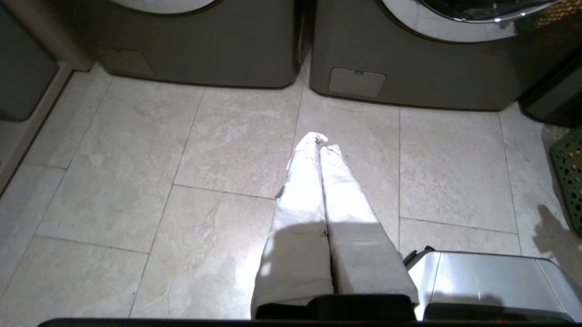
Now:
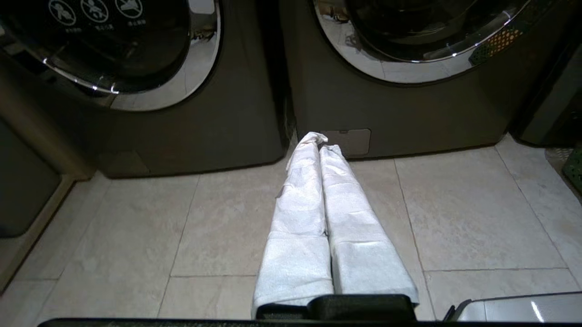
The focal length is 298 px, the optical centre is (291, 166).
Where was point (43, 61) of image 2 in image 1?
out of view
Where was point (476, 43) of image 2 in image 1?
[524, 12]
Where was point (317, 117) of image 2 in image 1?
[336, 53]
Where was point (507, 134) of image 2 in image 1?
[515, 103]
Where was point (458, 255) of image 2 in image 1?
[432, 209]
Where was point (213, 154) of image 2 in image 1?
[222, 70]
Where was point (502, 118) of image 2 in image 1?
[517, 88]
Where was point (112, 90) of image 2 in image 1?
out of view
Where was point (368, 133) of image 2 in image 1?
[383, 79]
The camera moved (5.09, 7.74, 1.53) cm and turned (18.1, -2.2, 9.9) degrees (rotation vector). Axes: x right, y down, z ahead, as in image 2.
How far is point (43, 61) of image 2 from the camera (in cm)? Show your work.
Same point in image 1: out of view, so can't triangulate
Depth ~ 68.8 cm
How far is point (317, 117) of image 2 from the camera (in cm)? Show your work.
Same point in image 1: (336, 53)
Lens distortion: small
With the camera's turn undone = (336, 53) rotated by (-18.1, 2.2, -9.9) degrees = (333, 145)
Shift in y = 145 - 117 = 28 px
Pixels from centre = 145 - 166 = -21 px
Depth = (focal length * move down - pixels from centre * move ahead) / shift = (298 * 7.74 - (-21) * 1.53) / 28 = (2306.52 - (-32.13)) / 28 = 2338.65 / 28 = 83.5 cm
